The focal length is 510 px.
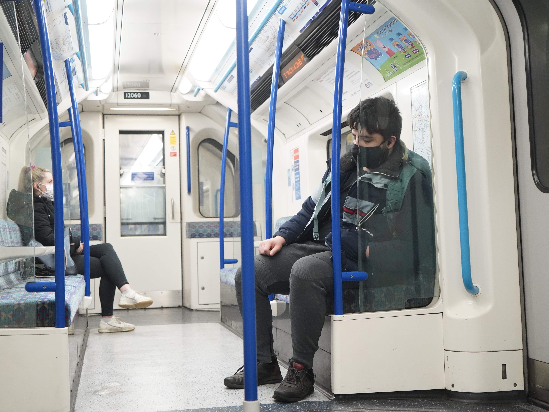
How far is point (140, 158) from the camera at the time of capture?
6.26m

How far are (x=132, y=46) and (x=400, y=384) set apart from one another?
12.3 feet

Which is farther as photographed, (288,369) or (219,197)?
(219,197)

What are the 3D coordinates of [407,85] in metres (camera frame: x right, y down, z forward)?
(0.63, -0.57, 2.40)

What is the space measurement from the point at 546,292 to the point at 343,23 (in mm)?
1407

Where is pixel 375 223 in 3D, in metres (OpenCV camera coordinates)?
(0.45, 0.08, 2.28)

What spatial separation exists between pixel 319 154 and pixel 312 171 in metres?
0.17

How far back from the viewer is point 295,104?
459 cm

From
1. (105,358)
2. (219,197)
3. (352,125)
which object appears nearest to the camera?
(352,125)

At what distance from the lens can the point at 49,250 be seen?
2165 mm

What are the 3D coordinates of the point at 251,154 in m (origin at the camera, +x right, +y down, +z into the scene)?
(-0.09, -0.21, 2.01)

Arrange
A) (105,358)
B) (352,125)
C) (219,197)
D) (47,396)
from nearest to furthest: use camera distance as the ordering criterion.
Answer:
(47,396)
(352,125)
(105,358)
(219,197)

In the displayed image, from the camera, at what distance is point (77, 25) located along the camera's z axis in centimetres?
362

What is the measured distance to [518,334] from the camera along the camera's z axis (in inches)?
86.8

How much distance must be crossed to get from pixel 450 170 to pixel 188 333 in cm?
285

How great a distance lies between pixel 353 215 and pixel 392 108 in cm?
51

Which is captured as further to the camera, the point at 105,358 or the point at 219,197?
the point at 219,197

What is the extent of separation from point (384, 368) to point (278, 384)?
1.79 feet

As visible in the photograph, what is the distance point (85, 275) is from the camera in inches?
147

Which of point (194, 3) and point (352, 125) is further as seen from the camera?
point (194, 3)

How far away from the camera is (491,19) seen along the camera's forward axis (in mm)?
2238

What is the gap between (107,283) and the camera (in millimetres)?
4536

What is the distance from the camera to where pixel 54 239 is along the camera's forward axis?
87.2 inches
